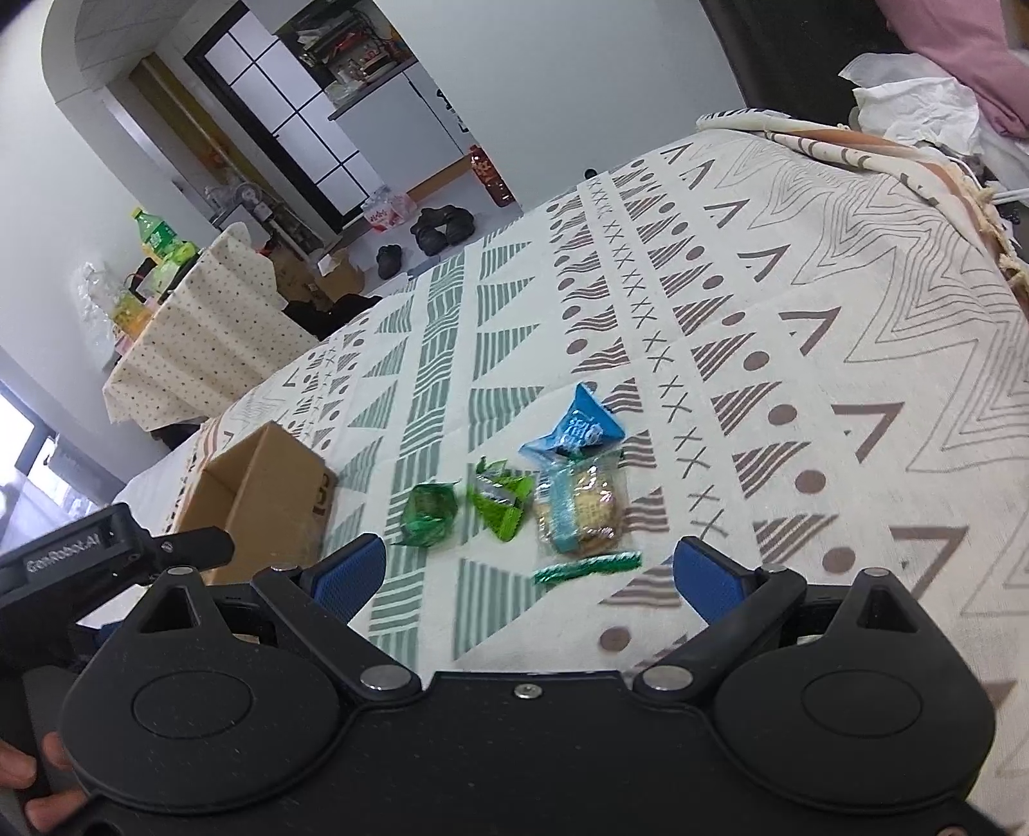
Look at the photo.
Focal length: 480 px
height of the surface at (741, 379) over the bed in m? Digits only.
0.00
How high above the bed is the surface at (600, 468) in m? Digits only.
0.02
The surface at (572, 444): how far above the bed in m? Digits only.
0.02
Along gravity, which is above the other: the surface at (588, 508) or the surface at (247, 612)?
surface at (247, 612)
